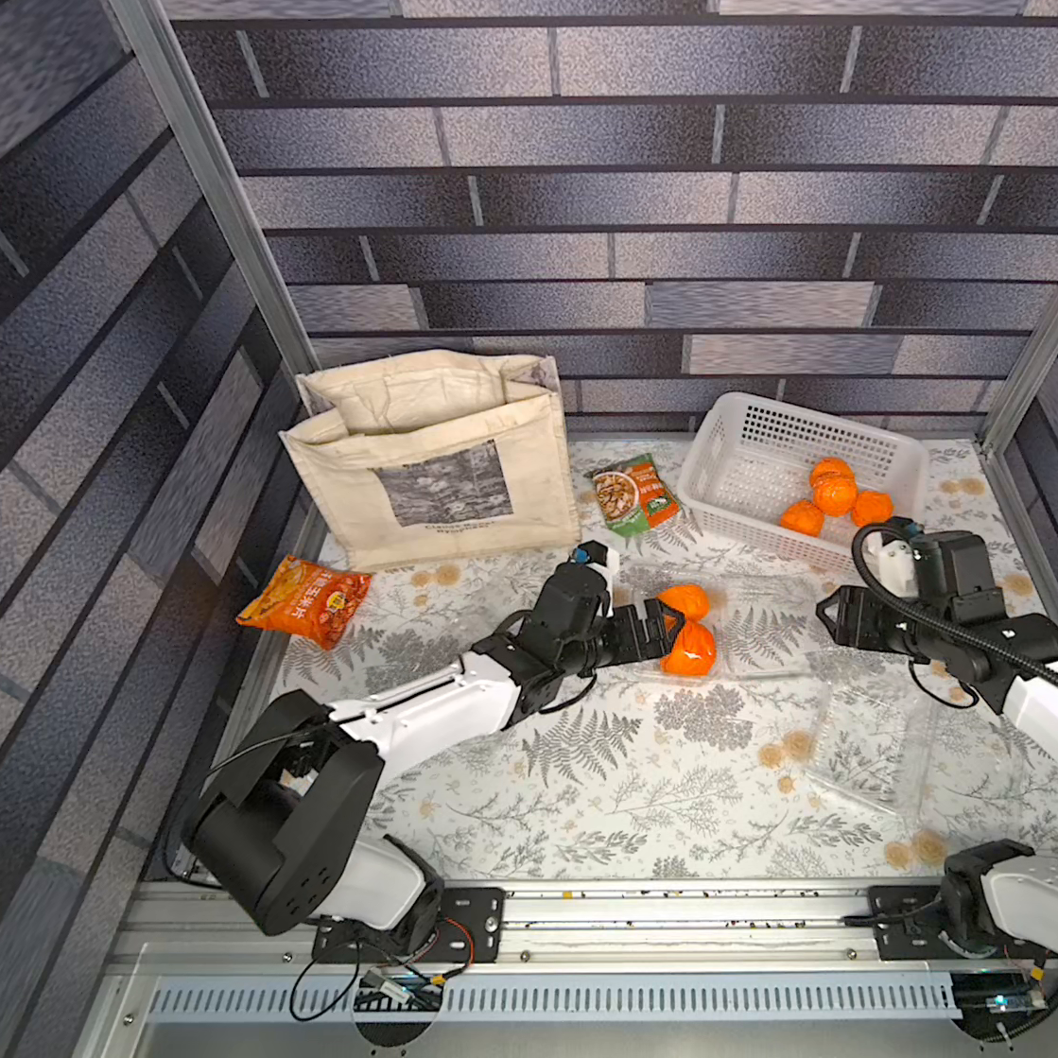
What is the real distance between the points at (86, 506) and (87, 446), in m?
0.06
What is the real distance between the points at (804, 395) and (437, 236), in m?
0.66
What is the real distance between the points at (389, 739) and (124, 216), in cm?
66.7
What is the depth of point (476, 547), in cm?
107.5
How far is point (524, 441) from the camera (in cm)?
93.2
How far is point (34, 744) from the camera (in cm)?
63.8
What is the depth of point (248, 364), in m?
0.99
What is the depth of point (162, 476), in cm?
81.3
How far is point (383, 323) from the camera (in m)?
1.09
